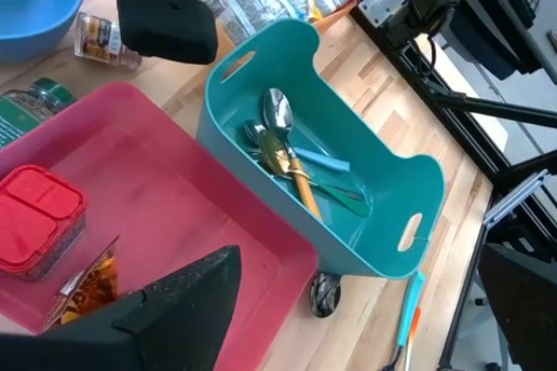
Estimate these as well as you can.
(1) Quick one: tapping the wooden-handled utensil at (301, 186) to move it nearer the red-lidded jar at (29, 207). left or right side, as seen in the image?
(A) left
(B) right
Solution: (B) right
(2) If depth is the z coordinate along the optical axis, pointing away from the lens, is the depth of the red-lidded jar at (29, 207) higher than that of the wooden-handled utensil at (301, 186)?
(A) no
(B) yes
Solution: (A) no
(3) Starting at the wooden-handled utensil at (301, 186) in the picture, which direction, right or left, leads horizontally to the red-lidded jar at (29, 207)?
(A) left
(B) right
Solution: (A) left
